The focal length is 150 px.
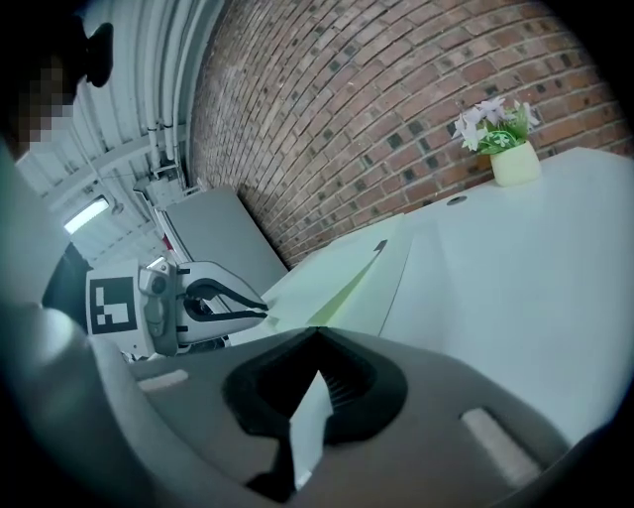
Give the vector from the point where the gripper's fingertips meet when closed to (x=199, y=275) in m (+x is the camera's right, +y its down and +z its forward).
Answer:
(-0.123, -0.028, 0.036)

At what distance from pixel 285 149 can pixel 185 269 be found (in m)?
0.725

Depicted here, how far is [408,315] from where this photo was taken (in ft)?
0.506

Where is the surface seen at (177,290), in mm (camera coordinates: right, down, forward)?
(-148, 40, 125)

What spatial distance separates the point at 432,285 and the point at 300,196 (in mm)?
718

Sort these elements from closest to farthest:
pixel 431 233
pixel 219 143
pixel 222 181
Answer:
pixel 431 233 → pixel 219 143 → pixel 222 181

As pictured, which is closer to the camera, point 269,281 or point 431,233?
point 431,233

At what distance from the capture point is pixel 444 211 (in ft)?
0.989

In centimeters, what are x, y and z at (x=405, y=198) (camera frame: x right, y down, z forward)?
(32.1, -19.3, 46.5)

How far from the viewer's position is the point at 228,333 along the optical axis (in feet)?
0.441

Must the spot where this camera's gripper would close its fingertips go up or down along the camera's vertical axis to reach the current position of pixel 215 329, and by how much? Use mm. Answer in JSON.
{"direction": "down", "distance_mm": 27}

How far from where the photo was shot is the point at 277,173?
0.753 metres

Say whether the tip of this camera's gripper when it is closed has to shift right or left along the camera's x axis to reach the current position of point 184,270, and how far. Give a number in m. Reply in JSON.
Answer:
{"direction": "left", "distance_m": 0.140}

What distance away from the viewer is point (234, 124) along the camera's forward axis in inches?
28.22

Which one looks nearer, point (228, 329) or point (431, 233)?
point (228, 329)

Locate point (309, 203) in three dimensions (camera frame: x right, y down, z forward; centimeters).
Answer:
(-2.8, -25.5, 74.4)

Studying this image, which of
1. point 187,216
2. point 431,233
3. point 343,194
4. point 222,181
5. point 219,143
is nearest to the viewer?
point 431,233

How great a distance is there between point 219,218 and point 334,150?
2.751ft

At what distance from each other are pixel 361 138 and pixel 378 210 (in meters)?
0.277

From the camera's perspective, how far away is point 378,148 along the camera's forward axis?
42.3 cm

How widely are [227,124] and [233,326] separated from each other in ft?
4.106

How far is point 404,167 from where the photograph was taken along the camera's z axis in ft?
1.345

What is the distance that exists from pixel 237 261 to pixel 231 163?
0.754 m

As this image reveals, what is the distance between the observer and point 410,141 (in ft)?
1.158

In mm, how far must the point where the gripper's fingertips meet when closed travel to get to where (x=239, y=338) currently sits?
391

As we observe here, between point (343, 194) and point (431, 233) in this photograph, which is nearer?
point (431, 233)

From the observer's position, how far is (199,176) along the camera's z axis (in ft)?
4.943
